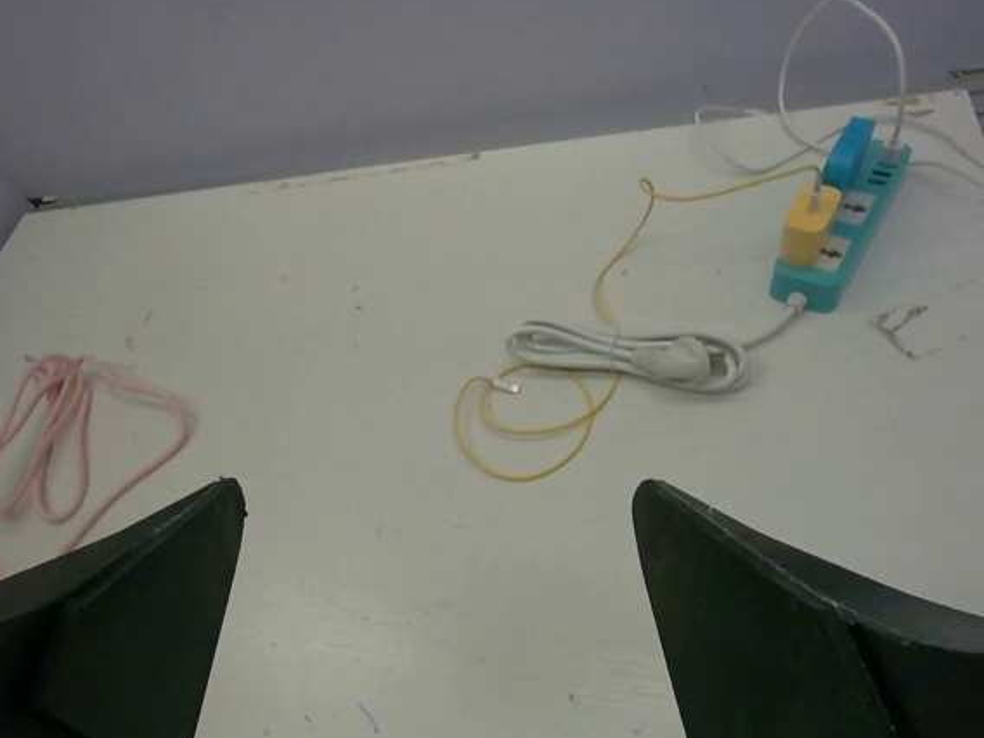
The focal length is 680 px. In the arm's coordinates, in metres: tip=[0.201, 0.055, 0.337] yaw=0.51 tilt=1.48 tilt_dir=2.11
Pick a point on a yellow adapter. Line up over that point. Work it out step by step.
Yellow adapter: pixel (808, 220)
Going straight down, the gripper lands at: (601, 736)
Gap right in the picture: about 0.193 m
Gap up in the picture: about 0.309 m
Picture right, in the arm's axes = (cos(yaw), sin(yaw)) = (cos(0.51), sin(0.51)) = (0.873, 0.488)
Picture up, in the arm's axes = (-sin(yaw), cos(yaw)) = (-0.488, 0.873)
Move = gap right * picture right + gap up * picture up = 0.193 * (0.873, 0.488) + 0.309 * (-0.488, 0.873) = (0.018, 0.364) m
Goal = tip + move = (0.201, 0.055) + (0.018, 0.364) = (0.219, 0.419) m
Length of the move = sqrt(0.018^2 + 0.364^2) = 0.364 m
Lined up already (within 0.02 m)? 0.364 >= 0.02, so no
